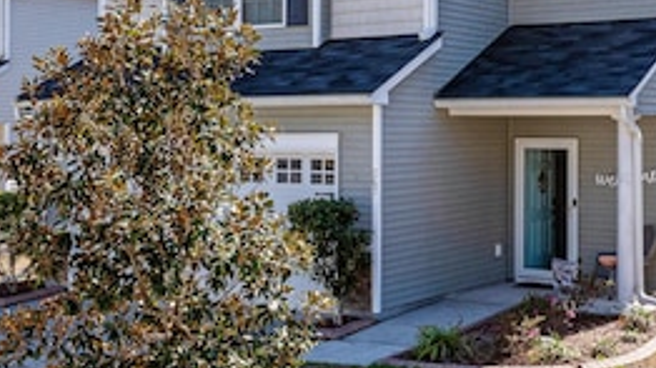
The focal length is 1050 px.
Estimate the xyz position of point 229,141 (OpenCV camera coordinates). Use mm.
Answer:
(-645, -286, 7055)

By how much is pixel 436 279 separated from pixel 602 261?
225 cm

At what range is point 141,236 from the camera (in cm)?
666

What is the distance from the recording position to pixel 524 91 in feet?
43.8

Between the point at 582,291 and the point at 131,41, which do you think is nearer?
the point at 131,41

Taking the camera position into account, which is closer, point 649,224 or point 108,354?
point 108,354

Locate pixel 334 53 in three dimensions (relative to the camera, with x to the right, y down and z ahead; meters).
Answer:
(0.10, -1.79, 14.41)

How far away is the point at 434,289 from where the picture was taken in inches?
555

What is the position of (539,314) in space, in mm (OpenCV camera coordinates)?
(2573, 1580, 12632)

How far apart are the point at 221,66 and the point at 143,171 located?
0.90 metres

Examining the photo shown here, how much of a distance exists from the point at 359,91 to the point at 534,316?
346 cm

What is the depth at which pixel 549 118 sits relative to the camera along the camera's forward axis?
15.3 m

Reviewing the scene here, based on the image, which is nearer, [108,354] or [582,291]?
[108,354]

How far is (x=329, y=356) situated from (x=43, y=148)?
5.15 metres

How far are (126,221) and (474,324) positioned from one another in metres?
6.78

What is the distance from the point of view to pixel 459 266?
1461 centimetres

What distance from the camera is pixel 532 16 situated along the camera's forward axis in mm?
15686

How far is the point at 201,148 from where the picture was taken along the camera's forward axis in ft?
22.7

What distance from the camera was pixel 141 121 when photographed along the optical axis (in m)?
6.83

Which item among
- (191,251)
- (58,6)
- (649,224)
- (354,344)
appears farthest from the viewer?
(58,6)

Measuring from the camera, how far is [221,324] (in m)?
6.81

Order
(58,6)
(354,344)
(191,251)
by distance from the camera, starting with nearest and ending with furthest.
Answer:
(191,251) < (354,344) < (58,6)

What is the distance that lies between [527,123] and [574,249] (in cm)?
197
